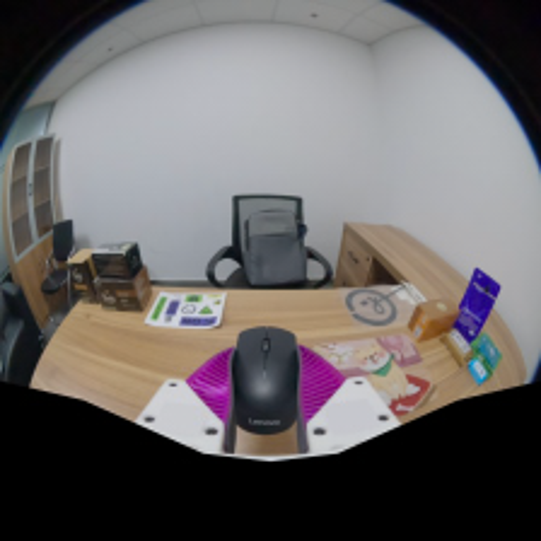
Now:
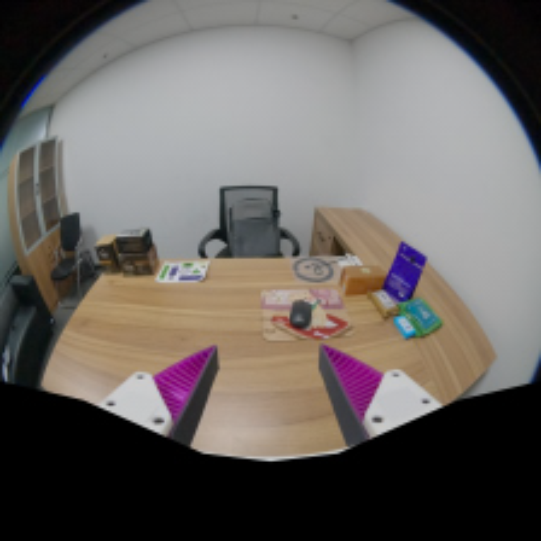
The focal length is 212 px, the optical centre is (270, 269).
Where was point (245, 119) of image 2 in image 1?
[262, 120]
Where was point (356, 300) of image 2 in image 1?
[430, 347]
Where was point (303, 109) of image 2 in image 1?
[326, 112]
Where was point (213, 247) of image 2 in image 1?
[224, 268]
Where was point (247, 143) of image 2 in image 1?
[264, 147]
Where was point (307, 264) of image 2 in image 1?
[363, 299]
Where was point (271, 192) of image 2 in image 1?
[295, 202]
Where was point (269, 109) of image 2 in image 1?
[289, 110]
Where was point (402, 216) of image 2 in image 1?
[441, 233]
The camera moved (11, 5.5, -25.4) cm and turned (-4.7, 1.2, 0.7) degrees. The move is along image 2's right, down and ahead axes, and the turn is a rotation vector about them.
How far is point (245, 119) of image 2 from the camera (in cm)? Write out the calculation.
In image 1: (262, 120)
Lens distortion: too large to triangulate
Depth ≈ 141.5 cm
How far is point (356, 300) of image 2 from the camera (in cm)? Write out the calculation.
In image 1: (430, 347)
Lens distortion: too large to triangulate
Depth ≈ 66.4 cm
